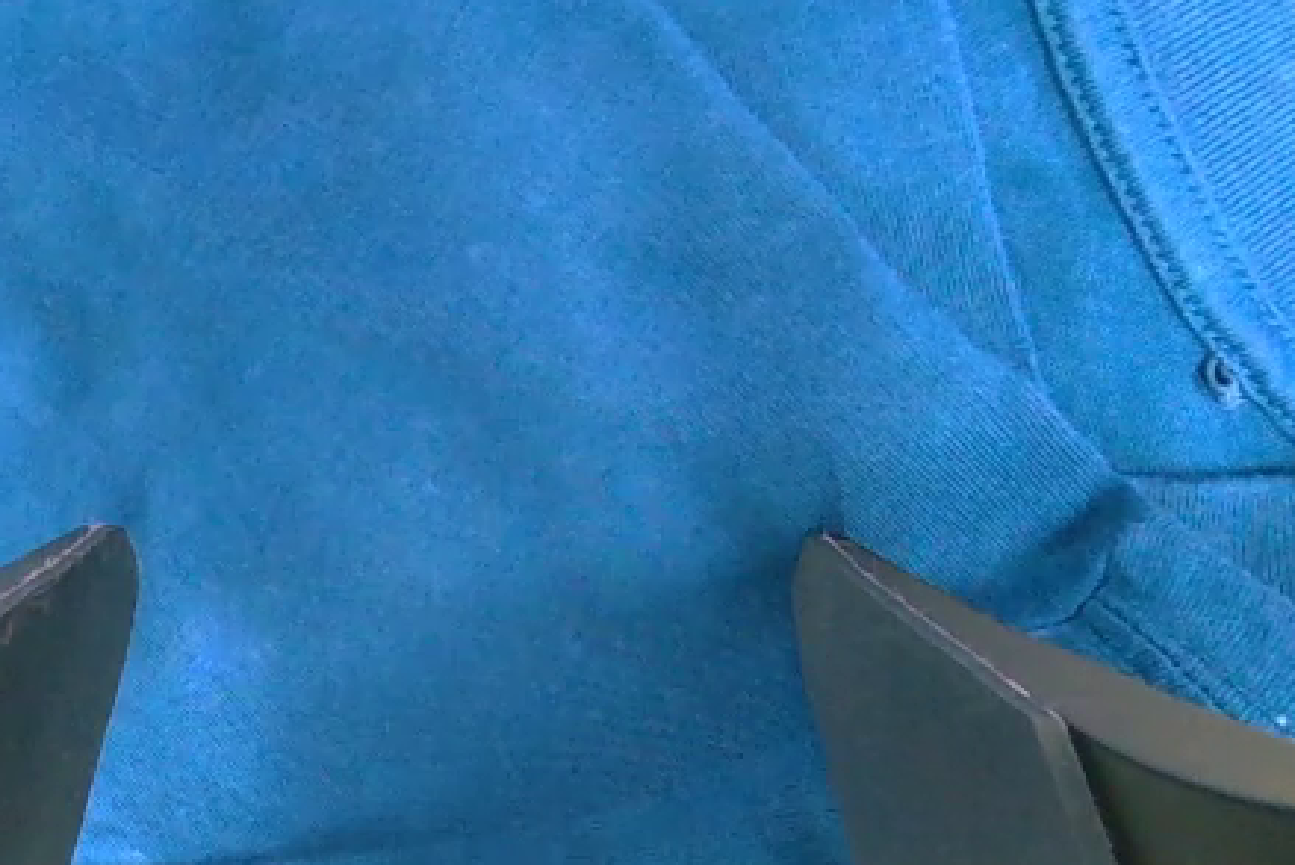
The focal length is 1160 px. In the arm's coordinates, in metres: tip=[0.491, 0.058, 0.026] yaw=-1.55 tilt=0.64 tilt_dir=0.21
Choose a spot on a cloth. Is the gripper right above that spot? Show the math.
Cloth: pixel (414, 222)
Going straight down, the gripper lands at: (456, 564)
Gap right in the image ≈ -0.005 m
Gap up in the image ≈ 0.044 m
Image right, in the arm's axes = (cos(yaw), sin(yaw)) = (cos(-1.55), sin(-1.55)) = (0.021, -1.000)
Image up, in the arm's axes = (-sin(yaw), cos(yaw)) = (1.000, 0.021)
Move = gap right × image right + gap up × image up = -0.005 × (0.021, -1.000) + 0.044 × (1.000, 0.021) = (0.044, 0.006) m
Target = tip + move = (0.491, 0.058) + (0.044, 0.006) = (0.535, 0.064) m
Distance to move = √(0.044² + 0.006²) = 0.044 m
Lined up (within 0.02 m)? 0.044 ≥ 0.02, so no
